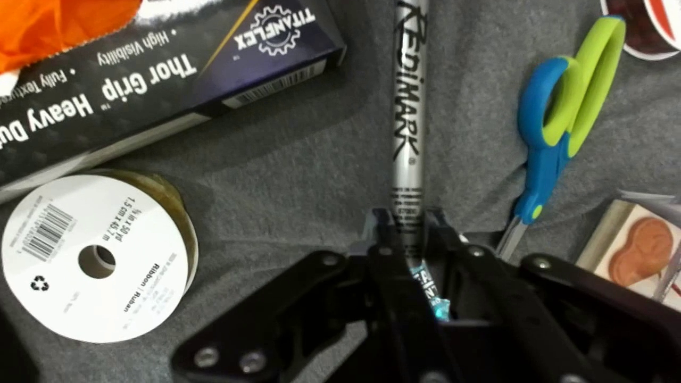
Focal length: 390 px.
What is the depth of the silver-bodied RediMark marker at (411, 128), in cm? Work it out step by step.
Actual size ≈ 1.4 cm
Edges: (392, 128), (424, 129)
Size in pixels = √((424 - 392)² + (129 - 128)²) = 32 px
Distance from the camera = focal length × actual size / size in pixels = 390 × 1.4 / 32 = 17.1 cm
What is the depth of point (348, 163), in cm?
24.4
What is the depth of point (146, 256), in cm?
22.3
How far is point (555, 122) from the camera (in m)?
0.244
